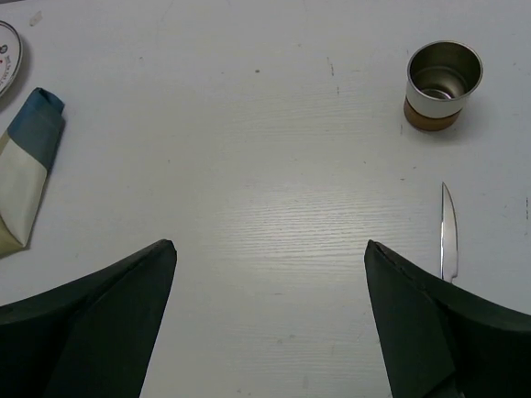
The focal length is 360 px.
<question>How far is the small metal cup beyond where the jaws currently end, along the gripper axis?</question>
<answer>0.314 m.</answer>
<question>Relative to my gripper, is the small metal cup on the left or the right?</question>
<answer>Right.</answer>
